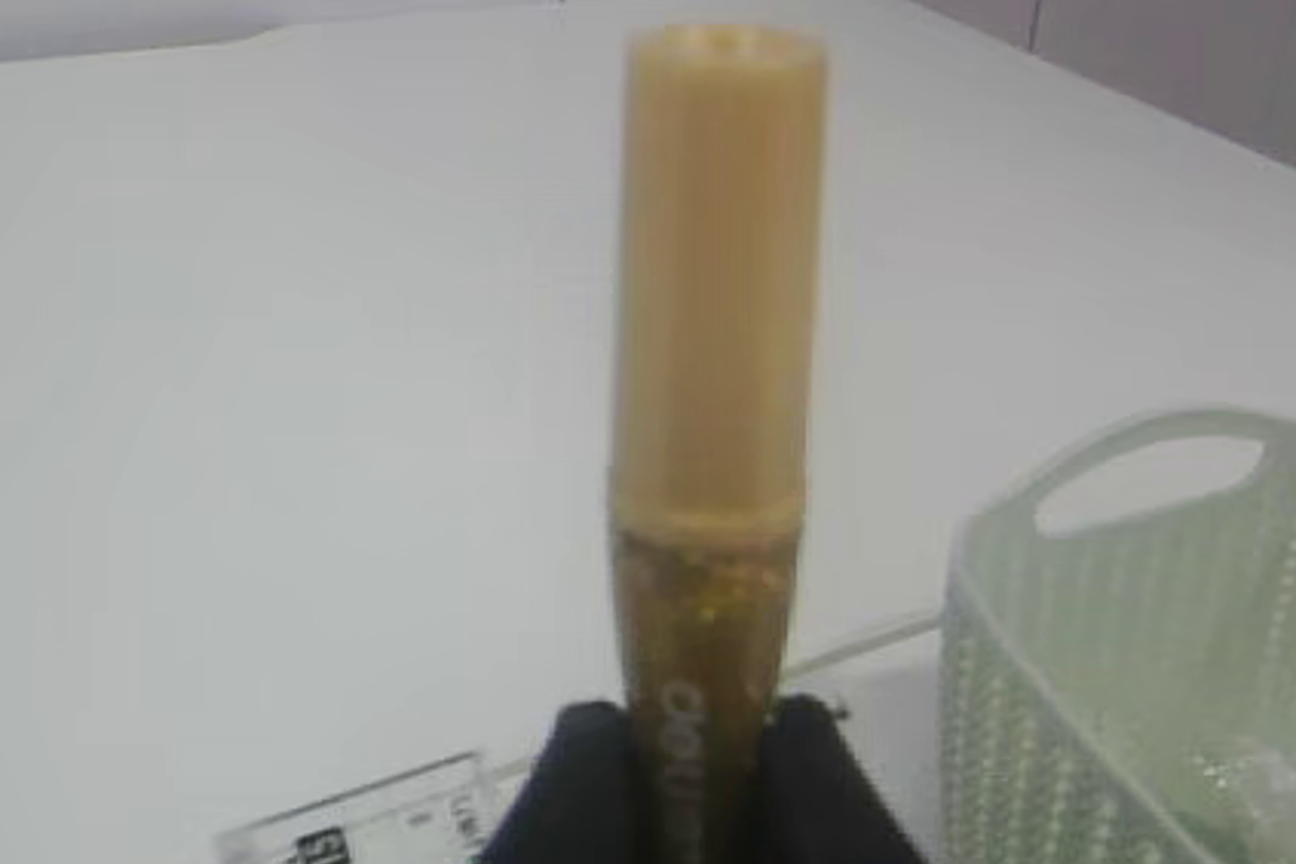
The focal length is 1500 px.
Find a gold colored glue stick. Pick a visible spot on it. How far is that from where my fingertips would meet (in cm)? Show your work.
Where the fingertips would meet: pixel (694, 812), depth ≈ 12.0 cm
Gold colored glue stick: pixel (718, 470), depth ≈ 9.8 cm
Ahead = object depth - fingertip depth = 9.8 - 12.0 = -2.2 cm
Right of the fingertips ≈ 0.1 cm
Down from the fingertips ≈ -2.8 cm
Total distance = √(ahead² + right² + down²) = √((-2.2)² + 0.1² + (-2.8)²) = 3.6 cm
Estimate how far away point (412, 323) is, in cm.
55.6
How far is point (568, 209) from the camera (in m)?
0.654
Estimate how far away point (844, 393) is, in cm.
53.3
